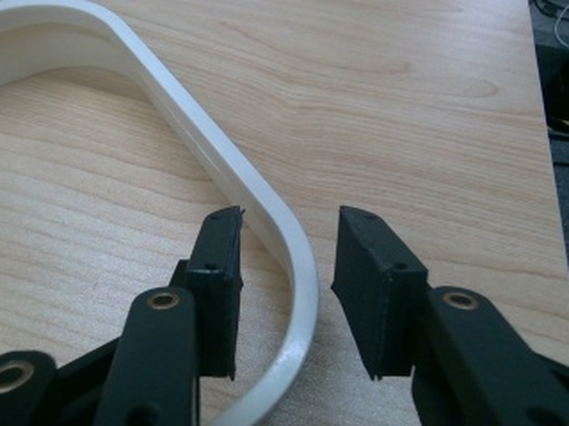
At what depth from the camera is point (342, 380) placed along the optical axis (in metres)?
0.12

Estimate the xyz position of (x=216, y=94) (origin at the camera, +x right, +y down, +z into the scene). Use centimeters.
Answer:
(-3.1, -5.3, 17.3)

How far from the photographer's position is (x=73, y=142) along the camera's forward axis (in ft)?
0.49

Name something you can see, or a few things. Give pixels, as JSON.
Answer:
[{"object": "white ring", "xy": [237, 167]}]

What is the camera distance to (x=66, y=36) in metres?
0.16

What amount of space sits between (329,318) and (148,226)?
0.07 metres

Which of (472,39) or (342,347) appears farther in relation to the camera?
(472,39)

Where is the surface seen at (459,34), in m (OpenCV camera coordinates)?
(0.094, -0.096, 0.214)

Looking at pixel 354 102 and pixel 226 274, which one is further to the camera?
pixel 354 102

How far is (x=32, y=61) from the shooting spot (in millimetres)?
161

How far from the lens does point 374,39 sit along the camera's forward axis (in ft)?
0.67

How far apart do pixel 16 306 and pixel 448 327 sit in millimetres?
124

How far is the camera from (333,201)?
15.1cm

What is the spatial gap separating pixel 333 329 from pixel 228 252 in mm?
62

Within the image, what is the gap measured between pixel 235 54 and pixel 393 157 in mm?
91

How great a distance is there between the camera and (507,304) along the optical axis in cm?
13.7

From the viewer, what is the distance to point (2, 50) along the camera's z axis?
0.15m

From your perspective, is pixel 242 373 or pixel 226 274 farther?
pixel 242 373
